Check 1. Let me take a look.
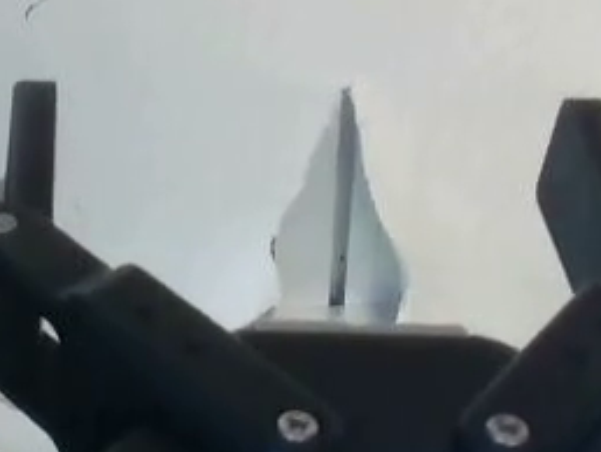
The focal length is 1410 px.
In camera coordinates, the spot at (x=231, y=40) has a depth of 27in.
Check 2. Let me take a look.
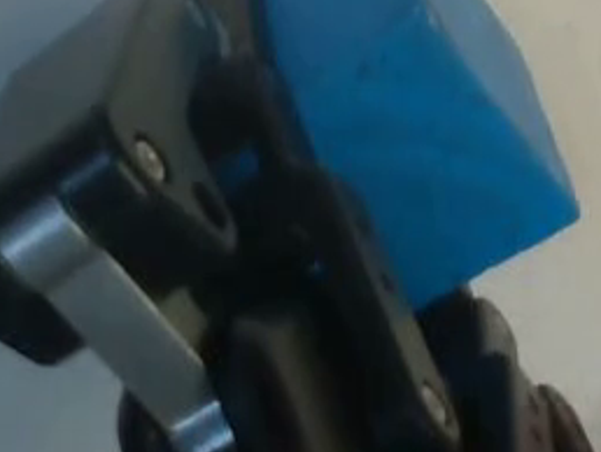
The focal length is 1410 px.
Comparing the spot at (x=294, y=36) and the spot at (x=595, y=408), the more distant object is the spot at (x=595, y=408).
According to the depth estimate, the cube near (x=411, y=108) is 9in from the camera.
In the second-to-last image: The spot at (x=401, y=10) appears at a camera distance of 26in.
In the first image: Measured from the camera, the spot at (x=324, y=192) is 29in away.
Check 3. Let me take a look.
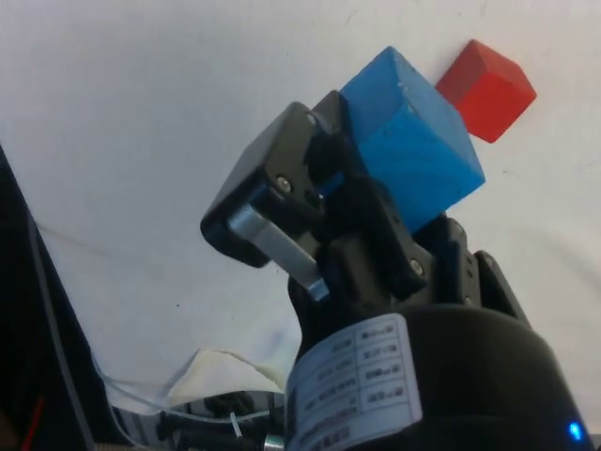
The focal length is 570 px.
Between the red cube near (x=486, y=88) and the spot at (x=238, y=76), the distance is 8in.
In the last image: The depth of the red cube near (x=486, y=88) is 17in.
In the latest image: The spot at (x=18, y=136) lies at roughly 20in from the camera.
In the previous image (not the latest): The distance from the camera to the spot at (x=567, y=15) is 11in.
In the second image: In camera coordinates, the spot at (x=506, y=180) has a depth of 10in.
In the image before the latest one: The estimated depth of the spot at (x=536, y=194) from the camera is 10in.
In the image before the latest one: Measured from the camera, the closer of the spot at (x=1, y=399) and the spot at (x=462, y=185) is the spot at (x=462, y=185).
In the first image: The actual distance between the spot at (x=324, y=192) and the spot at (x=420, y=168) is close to 2in.
